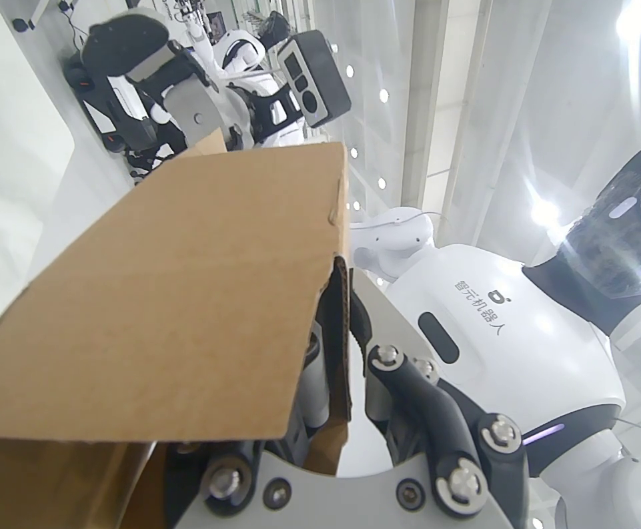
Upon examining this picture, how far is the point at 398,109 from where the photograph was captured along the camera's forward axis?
528.1 centimetres

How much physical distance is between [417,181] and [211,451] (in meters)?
6.099

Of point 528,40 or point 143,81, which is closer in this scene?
point 143,81

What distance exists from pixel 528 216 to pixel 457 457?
204.92 inches

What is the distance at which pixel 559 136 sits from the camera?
3.613 m

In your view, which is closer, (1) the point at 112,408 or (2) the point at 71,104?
(1) the point at 112,408

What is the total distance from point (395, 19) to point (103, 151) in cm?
440.5

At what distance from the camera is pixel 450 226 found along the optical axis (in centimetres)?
575.2

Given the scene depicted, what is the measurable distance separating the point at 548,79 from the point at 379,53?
102.78 inches

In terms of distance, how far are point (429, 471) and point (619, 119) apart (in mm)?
4493

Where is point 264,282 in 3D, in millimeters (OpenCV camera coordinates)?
(-16, 5, 93)

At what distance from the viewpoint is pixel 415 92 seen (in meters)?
4.988

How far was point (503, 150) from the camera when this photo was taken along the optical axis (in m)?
4.343

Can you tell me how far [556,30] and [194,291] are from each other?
5027 mm

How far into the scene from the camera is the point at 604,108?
305.7 centimetres

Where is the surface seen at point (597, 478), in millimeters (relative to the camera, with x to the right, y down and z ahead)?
(280, 218, 280)

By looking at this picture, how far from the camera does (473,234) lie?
5.353 meters

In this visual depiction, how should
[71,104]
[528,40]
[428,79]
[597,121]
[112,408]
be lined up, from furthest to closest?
[428,79] > [528,40] > [597,121] > [71,104] > [112,408]

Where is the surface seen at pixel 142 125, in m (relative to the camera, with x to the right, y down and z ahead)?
(-1.272, -0.989, 2.324)

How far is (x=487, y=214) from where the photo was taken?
4988 mm

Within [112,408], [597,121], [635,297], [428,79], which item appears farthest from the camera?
[428,79]

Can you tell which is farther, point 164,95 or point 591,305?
point 591,305

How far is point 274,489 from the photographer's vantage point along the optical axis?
0.061 meters
